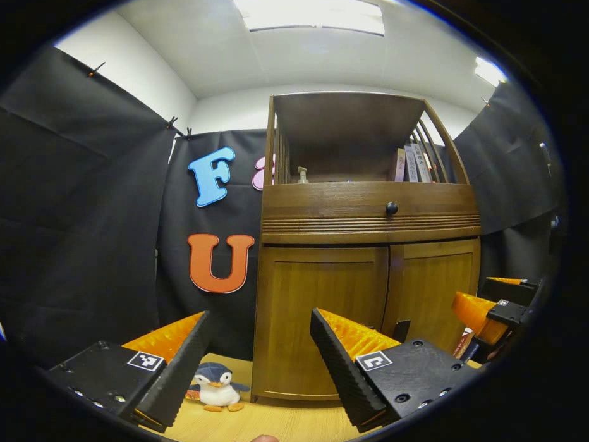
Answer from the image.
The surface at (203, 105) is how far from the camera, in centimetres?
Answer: Roughly 150.8cm.
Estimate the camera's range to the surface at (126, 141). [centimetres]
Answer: Around 55.8cm.
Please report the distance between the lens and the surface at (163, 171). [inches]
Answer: I'd say 30.7in.
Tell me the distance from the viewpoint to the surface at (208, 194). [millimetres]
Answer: I'd estimate 837mm.
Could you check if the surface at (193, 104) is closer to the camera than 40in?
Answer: Nope.
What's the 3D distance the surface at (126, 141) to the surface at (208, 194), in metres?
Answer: I get 0.480m.
